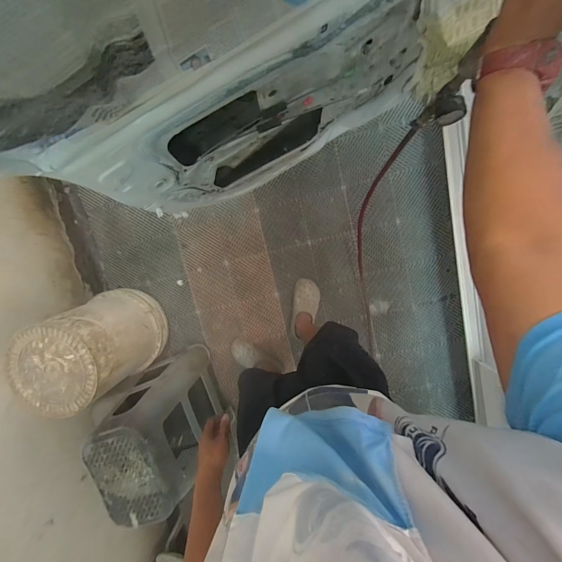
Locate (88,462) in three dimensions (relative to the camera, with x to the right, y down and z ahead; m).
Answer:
(-0.611, 0.578, 0.870)

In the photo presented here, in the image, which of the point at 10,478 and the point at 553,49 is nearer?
the point at 553,49

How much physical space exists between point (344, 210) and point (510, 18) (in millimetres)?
1052

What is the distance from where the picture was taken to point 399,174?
4.346ft

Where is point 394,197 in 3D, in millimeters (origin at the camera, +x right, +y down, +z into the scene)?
(490, -363, 1353)

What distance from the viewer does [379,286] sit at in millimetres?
1423

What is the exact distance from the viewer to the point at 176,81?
40.6 centimetres

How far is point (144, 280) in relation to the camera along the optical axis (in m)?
1.41

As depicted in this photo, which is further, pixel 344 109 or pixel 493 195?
pixel 344 109

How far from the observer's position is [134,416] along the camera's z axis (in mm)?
932

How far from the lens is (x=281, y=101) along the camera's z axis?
60.5cm

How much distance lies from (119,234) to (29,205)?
1.252 ft

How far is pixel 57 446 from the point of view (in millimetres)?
960

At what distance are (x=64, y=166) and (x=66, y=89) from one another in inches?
7.96

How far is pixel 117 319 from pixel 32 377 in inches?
12.39

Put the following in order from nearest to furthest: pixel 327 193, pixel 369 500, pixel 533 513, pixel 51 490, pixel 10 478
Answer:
1. pixel 533 513
2. pixel 369 500
3. pixel 10 478
4. pixel 51 490
5. pixel 327 193

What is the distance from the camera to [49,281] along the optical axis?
4.051 ft

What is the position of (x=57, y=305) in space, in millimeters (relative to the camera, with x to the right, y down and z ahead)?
(-1015, 113, 1253)

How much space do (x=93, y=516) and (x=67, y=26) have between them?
1.59 m

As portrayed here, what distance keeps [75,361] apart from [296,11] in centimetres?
105.5

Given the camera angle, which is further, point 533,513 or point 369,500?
point 369,500

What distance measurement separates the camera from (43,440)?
3.002 feet

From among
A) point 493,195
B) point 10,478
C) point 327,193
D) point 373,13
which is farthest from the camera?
point 327,193
